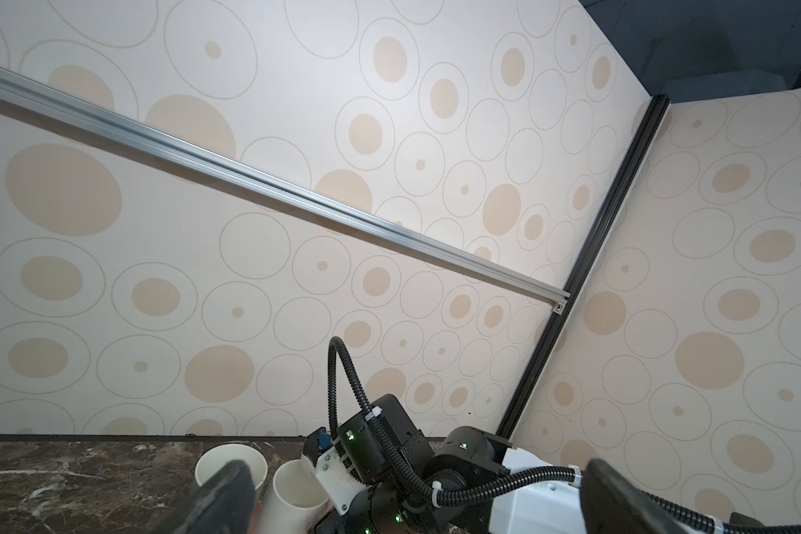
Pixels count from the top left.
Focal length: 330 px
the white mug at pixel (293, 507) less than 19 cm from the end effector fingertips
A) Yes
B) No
B)

